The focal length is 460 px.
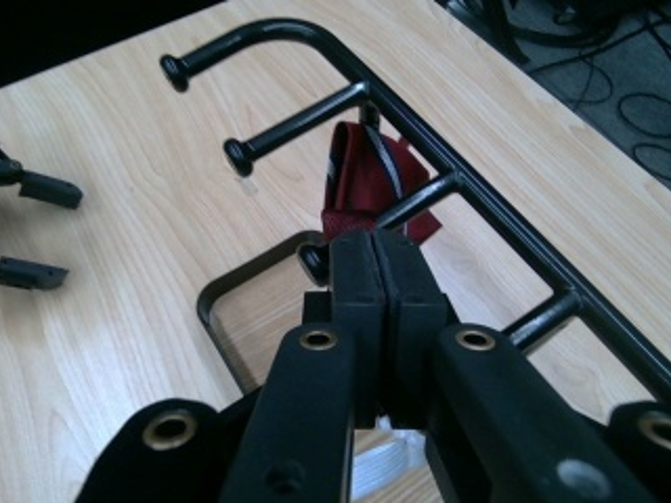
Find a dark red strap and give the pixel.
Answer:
(355, 179)

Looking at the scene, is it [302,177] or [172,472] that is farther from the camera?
[302,177]

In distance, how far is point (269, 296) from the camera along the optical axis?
0.306 meters

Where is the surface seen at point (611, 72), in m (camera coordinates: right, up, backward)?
(0.773, 0.503, -1.273)

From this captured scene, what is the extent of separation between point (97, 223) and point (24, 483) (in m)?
0.179

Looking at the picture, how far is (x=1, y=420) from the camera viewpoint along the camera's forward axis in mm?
280

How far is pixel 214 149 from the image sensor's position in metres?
0.381

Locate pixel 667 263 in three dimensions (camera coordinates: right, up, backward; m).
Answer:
(0.236, -0.008, -0.322)

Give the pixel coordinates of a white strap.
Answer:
[393, 453]

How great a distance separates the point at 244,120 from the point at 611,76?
1.273 m

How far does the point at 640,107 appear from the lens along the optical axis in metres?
1.211

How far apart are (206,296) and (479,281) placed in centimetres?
18.5

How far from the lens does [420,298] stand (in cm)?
8.1

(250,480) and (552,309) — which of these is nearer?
(250,480)

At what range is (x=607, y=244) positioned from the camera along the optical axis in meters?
0.331

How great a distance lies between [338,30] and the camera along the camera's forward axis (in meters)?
0.449

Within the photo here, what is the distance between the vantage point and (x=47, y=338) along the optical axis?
1.002 ft

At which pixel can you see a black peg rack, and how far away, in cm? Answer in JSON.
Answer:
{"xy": [477, 189], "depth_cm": 12.7}

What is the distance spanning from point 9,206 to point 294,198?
0.747ft

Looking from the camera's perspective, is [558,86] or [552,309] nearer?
[552,309]
